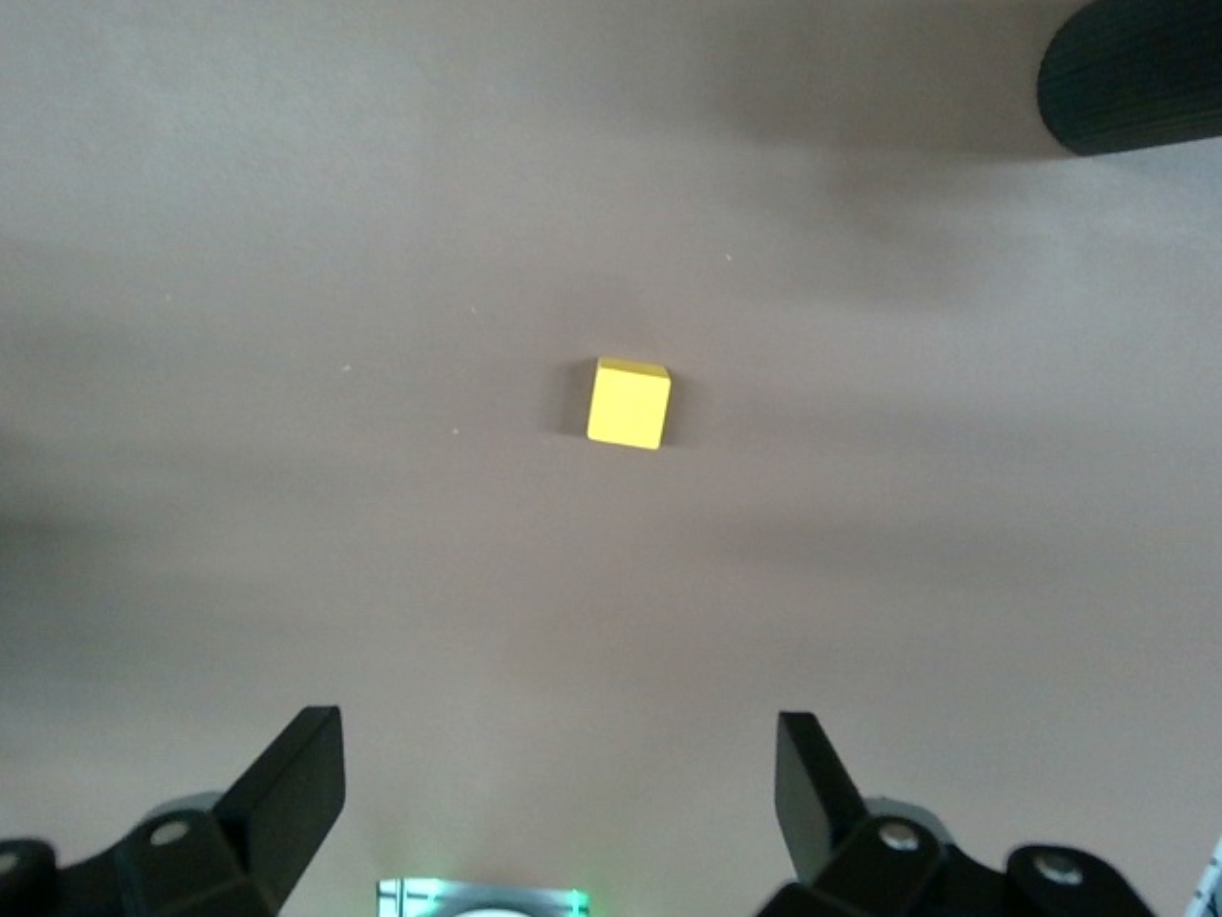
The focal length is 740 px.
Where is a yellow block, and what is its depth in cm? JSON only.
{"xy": [631, 400], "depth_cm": 49.5}
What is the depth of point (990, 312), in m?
0.53
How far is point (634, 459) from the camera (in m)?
0.56
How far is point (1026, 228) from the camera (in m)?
0.51
